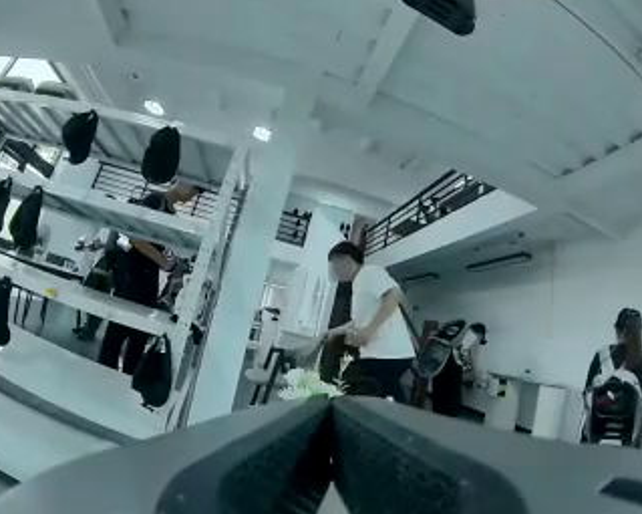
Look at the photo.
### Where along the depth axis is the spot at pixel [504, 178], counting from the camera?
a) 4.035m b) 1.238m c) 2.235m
c) 2.235m

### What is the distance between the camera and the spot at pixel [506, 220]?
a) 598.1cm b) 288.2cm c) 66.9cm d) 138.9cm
b) 288.2cm

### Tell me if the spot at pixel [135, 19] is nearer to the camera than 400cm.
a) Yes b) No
a) Yes

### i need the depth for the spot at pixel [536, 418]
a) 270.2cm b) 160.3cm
a) 270.2cm

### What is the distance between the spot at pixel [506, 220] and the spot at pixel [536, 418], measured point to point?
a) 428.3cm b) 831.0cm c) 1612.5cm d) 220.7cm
d) 220.7cm

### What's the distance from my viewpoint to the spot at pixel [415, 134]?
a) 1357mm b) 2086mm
b) 2086mm

